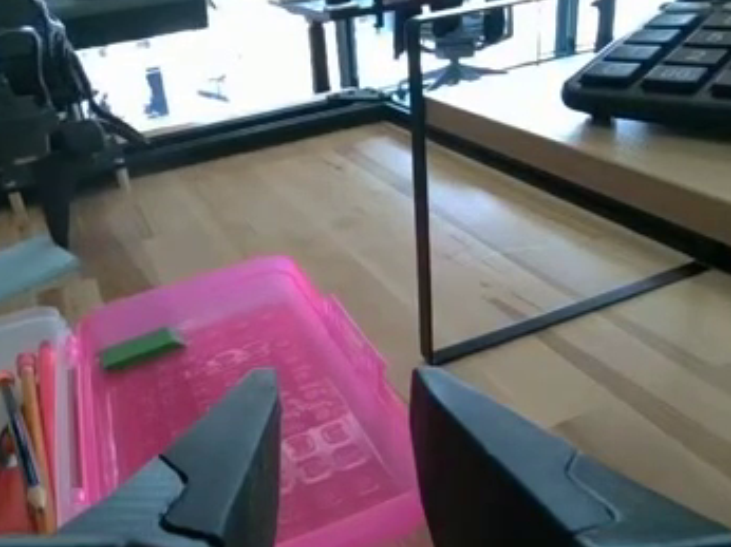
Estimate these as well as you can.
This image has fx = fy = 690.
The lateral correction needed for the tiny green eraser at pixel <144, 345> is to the left.
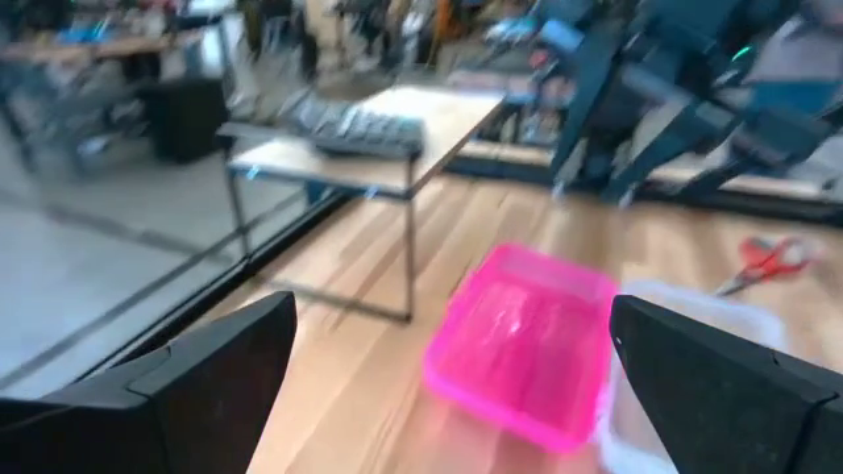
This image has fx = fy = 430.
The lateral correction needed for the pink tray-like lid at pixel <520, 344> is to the right.
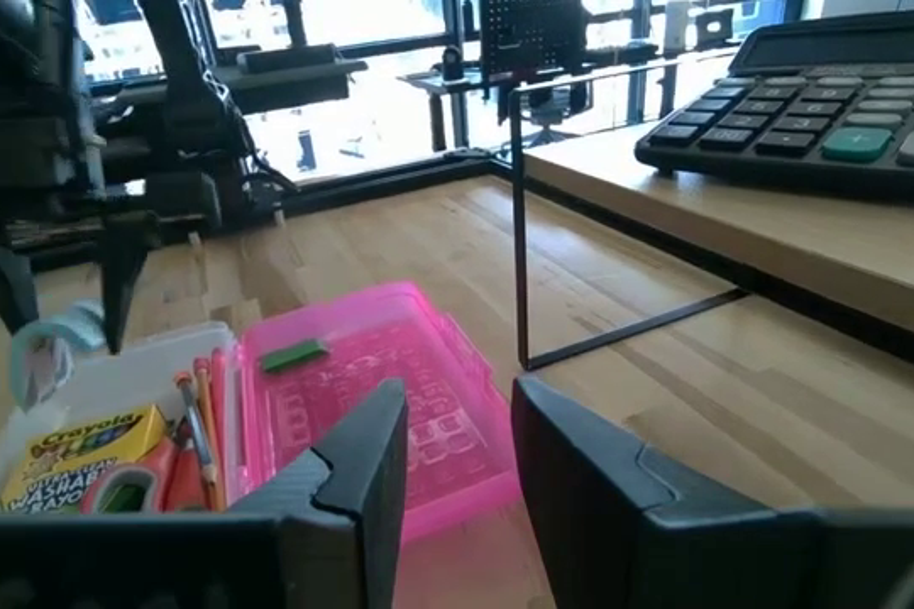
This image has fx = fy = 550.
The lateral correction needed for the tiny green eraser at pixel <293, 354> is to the left.
